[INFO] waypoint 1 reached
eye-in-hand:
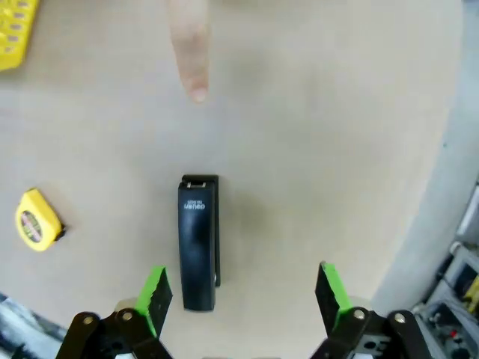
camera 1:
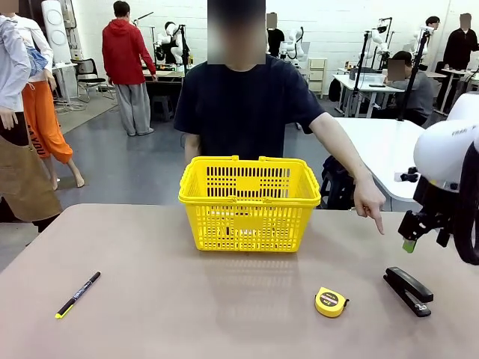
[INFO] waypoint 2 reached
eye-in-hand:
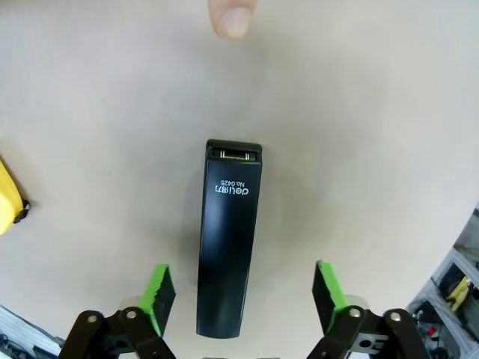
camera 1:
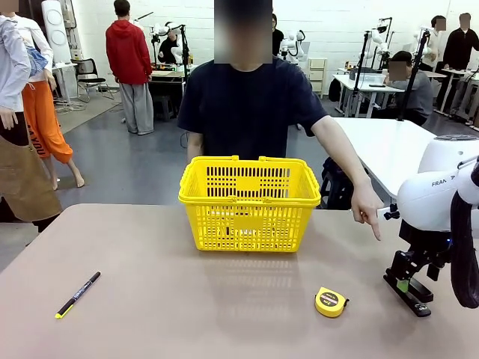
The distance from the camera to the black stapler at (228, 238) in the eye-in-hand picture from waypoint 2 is 13 centimeters.
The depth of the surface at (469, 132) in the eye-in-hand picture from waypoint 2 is 16 centimeters.
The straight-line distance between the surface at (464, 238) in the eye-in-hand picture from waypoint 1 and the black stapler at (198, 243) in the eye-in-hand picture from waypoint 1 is 184 centimeters.
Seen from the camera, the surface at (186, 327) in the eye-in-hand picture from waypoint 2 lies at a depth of 22 centimeters.
